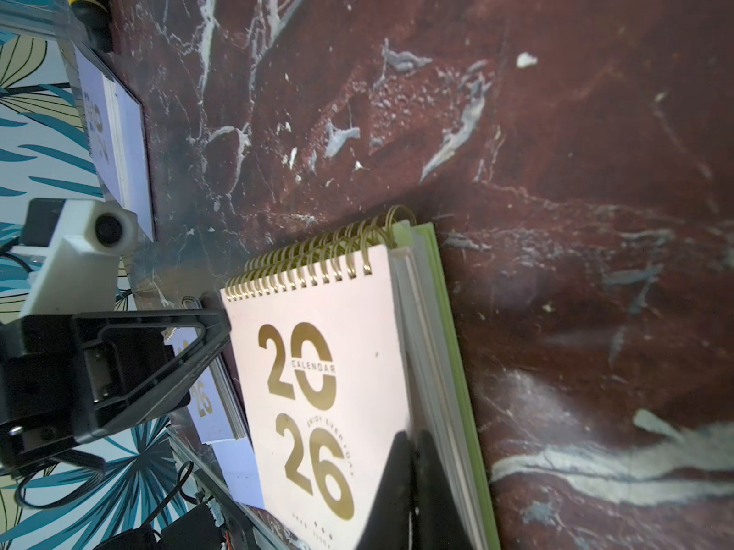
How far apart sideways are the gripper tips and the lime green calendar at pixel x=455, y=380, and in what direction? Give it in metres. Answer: right 0.016 metres
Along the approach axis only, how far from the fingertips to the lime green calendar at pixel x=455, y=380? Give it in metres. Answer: 0.025 metres
